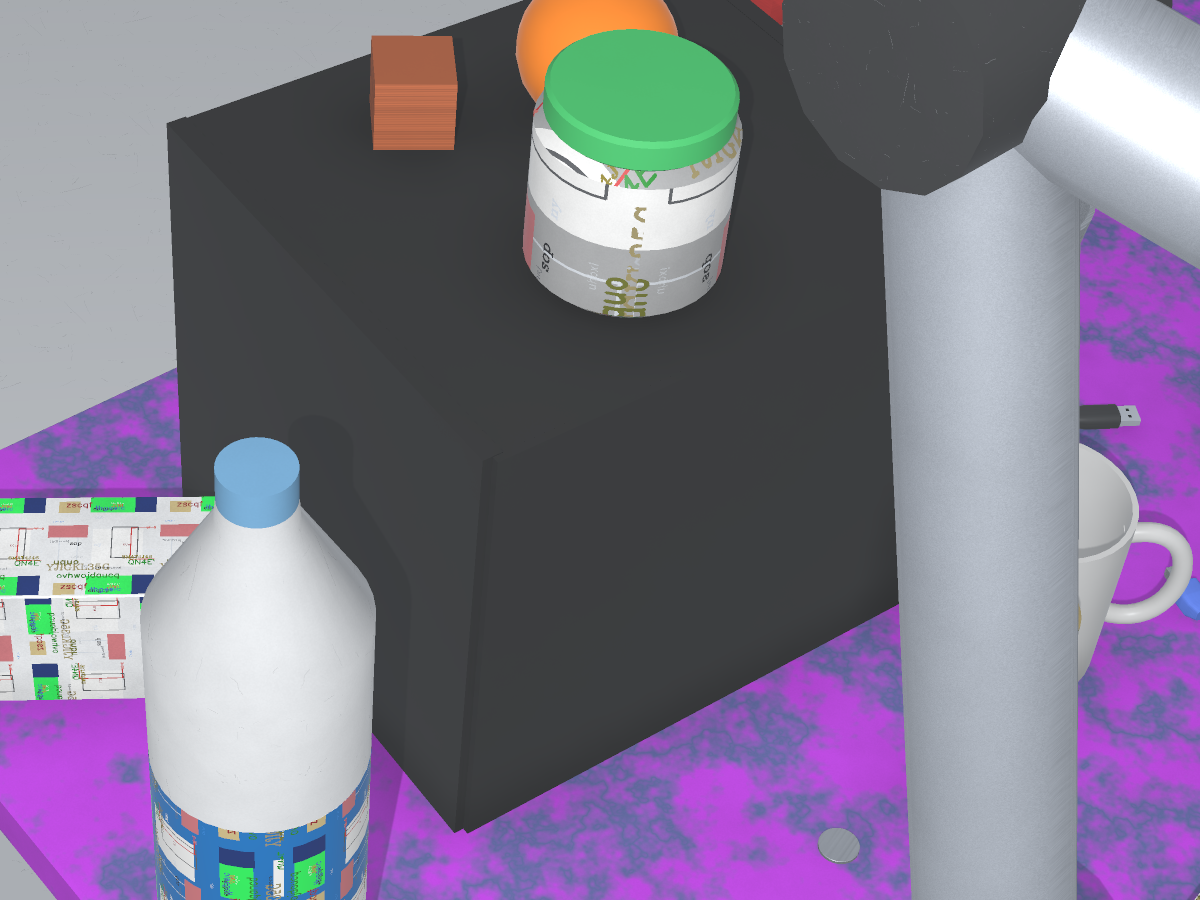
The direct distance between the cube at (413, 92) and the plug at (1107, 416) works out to 48.1 centimeters.
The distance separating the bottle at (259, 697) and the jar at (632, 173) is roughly 26.0 centimeters.
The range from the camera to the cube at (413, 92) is 111.4 centimeters.
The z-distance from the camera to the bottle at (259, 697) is 91.9 centimeters.
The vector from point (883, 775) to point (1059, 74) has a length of 61.2 centimeters.
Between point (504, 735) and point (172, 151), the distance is 30.3 centimeters.
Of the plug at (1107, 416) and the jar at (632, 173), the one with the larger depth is the plug.
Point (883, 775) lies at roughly 121.8 centimeters from the camera.
